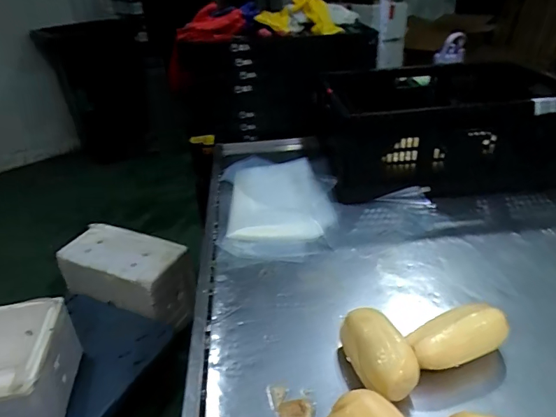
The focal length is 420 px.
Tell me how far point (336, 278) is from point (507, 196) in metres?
0.515

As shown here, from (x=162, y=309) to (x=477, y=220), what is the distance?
124.9 cm

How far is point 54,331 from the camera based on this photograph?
1234 mm

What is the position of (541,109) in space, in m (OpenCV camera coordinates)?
(0.604, -0.227, 0.971)

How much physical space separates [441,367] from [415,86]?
1052mm

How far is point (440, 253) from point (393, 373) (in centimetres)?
38.2

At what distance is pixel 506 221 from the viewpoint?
3.093 feet

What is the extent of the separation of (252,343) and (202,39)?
110.6 centimetres

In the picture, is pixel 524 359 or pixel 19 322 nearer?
pixel 524 359

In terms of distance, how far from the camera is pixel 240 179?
110.8cm

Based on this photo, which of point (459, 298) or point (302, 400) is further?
point (459, 298)

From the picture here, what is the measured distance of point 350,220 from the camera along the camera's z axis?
0.968m

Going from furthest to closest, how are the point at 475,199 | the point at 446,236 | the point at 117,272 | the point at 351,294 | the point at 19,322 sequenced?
the point at 117,272 → the point at 19,322 → the point at 475,199 → the point at 446,236 → the point at 351,294

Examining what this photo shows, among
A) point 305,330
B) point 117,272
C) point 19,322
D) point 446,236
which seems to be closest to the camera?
point 305,330

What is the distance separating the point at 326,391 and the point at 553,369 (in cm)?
33.9

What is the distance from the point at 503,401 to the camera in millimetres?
577

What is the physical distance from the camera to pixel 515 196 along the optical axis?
102.1cm

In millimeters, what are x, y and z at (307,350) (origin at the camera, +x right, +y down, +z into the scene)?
(46, 223, 665)

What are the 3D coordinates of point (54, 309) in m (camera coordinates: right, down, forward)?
(-0.677, 0.307, 1.286)

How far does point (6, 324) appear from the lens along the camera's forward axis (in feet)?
4.307

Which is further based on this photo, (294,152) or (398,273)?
(294,152)

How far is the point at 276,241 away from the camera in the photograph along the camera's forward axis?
0.917 m

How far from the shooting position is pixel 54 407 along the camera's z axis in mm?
1201
